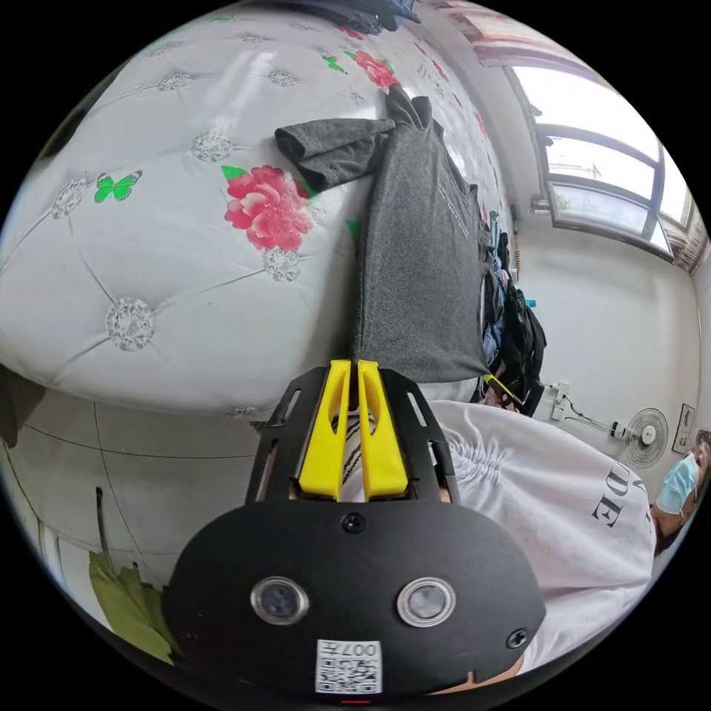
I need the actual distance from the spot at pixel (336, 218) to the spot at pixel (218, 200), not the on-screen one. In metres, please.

0.112 m

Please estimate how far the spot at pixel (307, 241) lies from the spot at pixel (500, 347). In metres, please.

0.912 m

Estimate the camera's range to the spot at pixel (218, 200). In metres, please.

0.101 m

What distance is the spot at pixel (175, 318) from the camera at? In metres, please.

0.101 m

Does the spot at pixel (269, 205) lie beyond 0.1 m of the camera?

Yep

